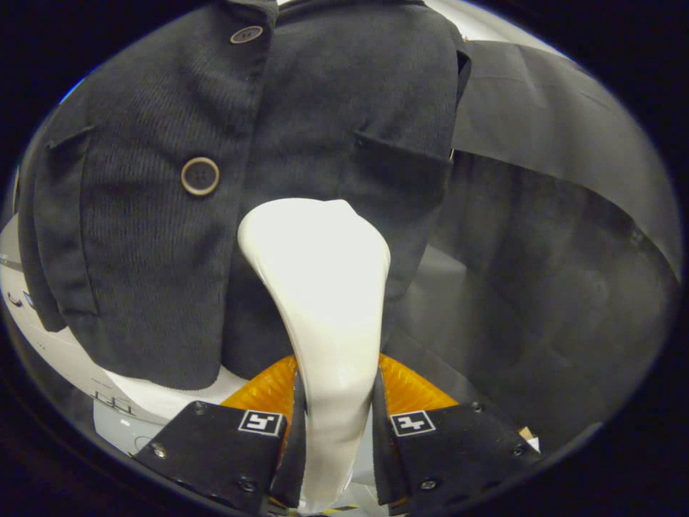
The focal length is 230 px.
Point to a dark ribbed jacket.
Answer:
[163,237]

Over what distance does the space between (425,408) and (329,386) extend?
0.157 feet

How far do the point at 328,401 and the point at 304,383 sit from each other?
0.052ft

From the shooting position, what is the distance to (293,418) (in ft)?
0.23

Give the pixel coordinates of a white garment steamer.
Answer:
(322,287)

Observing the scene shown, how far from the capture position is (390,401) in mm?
84

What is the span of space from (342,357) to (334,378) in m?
0.01

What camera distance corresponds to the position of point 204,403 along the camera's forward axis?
2.35 inches

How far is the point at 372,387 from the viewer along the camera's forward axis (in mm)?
100

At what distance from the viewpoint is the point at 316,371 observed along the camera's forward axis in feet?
0.33

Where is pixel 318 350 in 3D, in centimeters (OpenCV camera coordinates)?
(-1.3, 5.2, 10.5)

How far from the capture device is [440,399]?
0.08 metres

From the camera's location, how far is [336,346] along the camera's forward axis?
0.348 ft

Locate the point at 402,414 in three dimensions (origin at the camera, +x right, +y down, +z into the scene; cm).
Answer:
(2.2, 6.8, 6.6)

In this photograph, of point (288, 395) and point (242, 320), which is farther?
point (242, 320)

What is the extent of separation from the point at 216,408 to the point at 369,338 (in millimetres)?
84

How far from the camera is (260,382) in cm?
9.4
